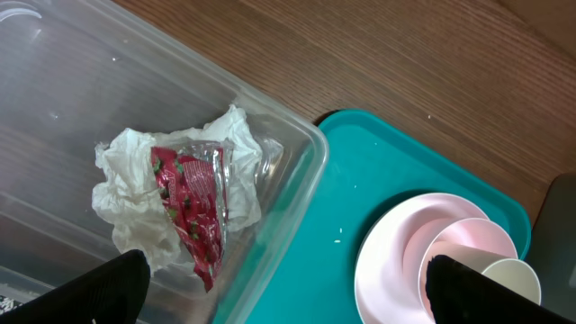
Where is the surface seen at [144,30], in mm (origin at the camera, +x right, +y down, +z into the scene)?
(-138, -127, 277)

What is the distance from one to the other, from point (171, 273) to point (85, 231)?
0.090 meters

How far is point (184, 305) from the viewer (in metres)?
0.296

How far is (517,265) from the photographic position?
25.6 centimetres

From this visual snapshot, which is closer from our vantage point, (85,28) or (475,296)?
(475,296)

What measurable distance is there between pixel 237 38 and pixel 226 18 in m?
0.022

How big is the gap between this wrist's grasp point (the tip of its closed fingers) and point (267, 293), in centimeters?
23.9

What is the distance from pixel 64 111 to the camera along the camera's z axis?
10.53 inches

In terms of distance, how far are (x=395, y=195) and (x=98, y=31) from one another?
0.343 metres

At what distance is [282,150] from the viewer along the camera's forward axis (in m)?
0.301

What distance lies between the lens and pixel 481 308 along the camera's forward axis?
70mm

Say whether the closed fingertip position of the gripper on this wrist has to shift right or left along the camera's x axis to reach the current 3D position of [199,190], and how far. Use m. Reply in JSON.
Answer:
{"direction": "left", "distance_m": 0.073}

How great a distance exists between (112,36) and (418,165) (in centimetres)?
34.4

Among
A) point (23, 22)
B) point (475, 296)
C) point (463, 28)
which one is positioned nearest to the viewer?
point (475, 296)

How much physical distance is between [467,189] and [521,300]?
326 mm

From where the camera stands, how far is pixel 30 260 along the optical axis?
0.268 m

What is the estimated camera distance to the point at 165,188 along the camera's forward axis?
9.76 inches

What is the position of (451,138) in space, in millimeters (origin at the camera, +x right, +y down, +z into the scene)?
(193, -29, 345)

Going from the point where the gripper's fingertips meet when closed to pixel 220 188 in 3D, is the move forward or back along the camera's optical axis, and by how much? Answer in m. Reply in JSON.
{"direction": "forward", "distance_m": 0.156}

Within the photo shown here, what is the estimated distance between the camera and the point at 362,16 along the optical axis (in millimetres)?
319

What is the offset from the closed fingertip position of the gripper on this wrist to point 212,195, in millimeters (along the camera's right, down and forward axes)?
(-63, -6, 152)

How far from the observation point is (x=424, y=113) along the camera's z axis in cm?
33.7

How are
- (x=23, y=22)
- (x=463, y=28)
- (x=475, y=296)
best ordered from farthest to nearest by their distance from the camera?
(x=463, y=28) → (x=23, y=22) → (x=475, y=296)

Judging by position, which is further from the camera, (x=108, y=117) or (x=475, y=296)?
(x=108, y=117)

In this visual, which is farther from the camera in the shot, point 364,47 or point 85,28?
point 364,47

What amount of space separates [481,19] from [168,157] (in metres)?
0.384

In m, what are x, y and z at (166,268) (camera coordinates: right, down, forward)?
(-0.122, 0.106, 0.290)
